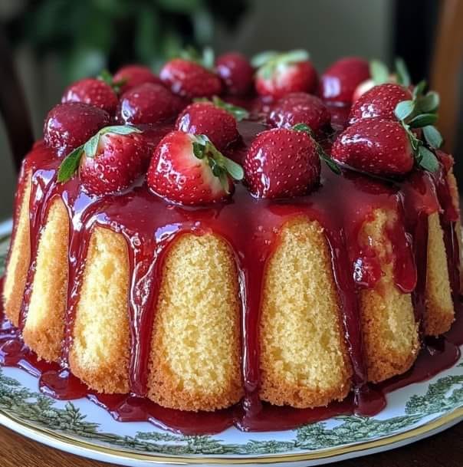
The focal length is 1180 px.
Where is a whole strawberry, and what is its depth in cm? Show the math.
Location: (191, 170)
Opposite edges: (151, 160), (241, 179)
Size in the image = √((241 - 151)² + (179 - 160)²) = 92 px
Actual size ≈ 3.6 cm
Distance from the camera = focal length · actual size / size in the image = 1180 · 3.6 / 92 = 46.2 cm
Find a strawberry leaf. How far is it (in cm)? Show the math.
Location: (276, 60)
Opposite edges: (253, 65), (308, 53)
Size in the image = √((308 - 253)² + (65 - 53)²) = 56 px
Actual size ≈ 2.9 cm
Distance from the camera = focal length · actual size / size in the image = 1180 · 2.9 / 56 = 61.1 cm
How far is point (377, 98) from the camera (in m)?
0.520
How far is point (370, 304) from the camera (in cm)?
48.1
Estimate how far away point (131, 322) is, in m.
0.470
